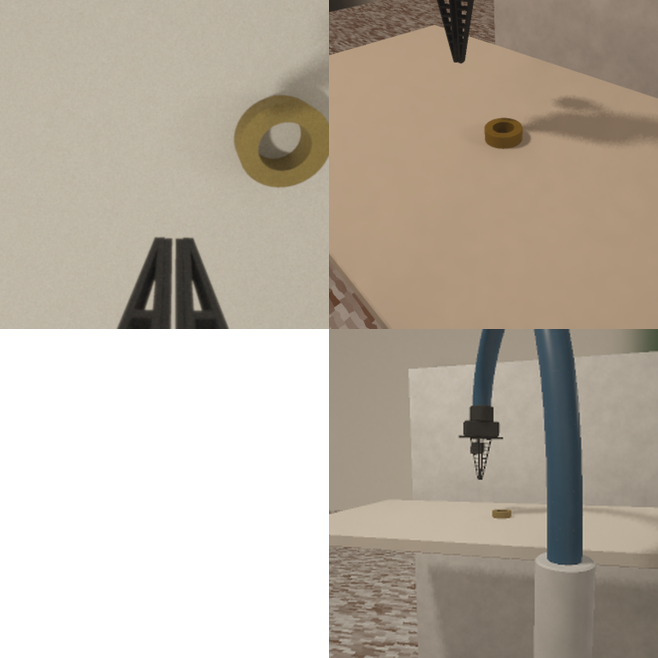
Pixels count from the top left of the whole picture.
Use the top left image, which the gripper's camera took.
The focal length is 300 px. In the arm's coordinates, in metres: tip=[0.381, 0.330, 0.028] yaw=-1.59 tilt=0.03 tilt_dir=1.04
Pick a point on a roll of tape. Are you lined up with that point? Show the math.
Roll of tape: at (297, 159)
Spot straight below the gripper: (179, 135)
Offset right in the picture ≈ 0.076 m
Offset up in the picture ≈ -0.010 m
Picture right, in the arm's axes = (cos(yaw), sin(yaw)) = (cos(-1.59), sin(-1.59)) = (-0.019, -1.000)
Picture up, in the arm's axes = (-sin(yaw), cos(yaw)) = (1.000, -0.019)
Move = offset right × picture right + offset up × picture up = 0.076 × (-0.019, -1.000) + (-0.010) × (1.000, -0.019) = (-0.011, -0.076) m
Target = tip + move = (0.381, 0.330) + (-0.011, -0.076) = (0.370, 0.254) m
Length of the move = √((-0.011)² + (-0.076)²) = 0.077 m
Lined up (within 0.02 m)? 0.077 ≥ 0.02, so no
